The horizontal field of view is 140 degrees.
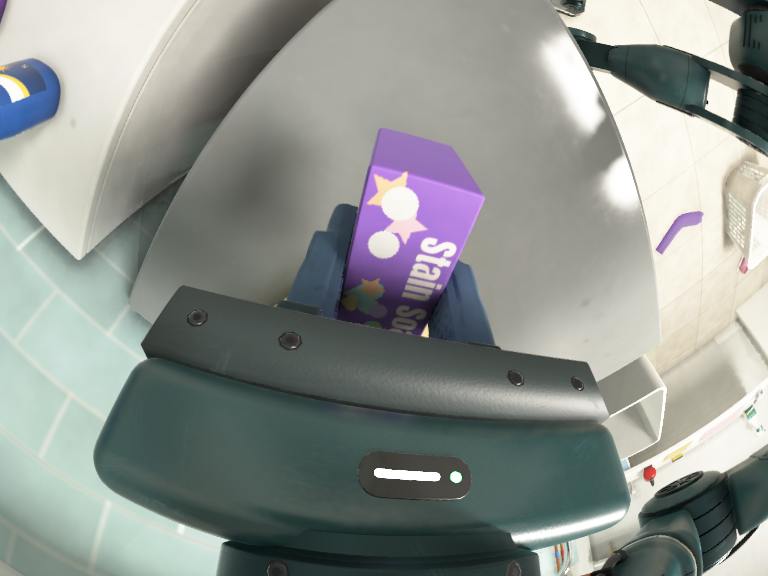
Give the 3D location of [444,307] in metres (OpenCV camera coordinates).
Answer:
(0.021, 0.007, 0.106)

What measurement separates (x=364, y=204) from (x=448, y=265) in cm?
3.4

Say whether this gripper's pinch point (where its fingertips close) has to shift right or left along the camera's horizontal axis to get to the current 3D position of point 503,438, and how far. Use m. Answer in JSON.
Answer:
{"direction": "right", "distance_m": 0.019}

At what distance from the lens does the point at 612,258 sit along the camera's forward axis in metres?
0.274

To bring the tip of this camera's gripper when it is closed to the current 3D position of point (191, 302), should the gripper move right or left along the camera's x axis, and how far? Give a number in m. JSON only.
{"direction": "left", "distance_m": 0.045}

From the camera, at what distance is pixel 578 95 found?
0.591 ft

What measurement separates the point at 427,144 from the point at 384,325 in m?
0.076

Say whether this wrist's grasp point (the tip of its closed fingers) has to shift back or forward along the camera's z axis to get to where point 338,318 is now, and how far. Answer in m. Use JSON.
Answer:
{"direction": "back", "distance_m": 0.032}

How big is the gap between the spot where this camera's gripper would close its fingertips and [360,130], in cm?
11.2

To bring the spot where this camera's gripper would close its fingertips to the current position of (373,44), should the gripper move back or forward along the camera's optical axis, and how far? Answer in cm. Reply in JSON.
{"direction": "forward", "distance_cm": 2.1}

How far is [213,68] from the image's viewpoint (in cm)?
28.4

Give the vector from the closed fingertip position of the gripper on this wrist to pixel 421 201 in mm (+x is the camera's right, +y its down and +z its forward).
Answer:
(7, 2, -63)

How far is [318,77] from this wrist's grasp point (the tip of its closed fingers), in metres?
0.139

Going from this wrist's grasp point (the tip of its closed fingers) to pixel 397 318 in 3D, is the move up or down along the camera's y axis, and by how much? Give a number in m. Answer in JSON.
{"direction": "down", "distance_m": 0.038}

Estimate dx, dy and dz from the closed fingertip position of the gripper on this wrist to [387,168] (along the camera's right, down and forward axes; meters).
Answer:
(-0.002, -0.006, -0.068)

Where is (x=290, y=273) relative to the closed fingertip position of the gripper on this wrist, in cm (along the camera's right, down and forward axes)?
(-9.6, 1.3, 15.0)

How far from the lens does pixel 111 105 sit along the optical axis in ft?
0.585

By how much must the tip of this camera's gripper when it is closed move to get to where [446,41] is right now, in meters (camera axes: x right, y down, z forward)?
(0.040, -0.144, 0.017)

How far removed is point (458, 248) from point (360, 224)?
3.1 cm

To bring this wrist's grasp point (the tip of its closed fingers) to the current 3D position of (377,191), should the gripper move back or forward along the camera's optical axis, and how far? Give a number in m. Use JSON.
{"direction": "back", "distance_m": 0.065}
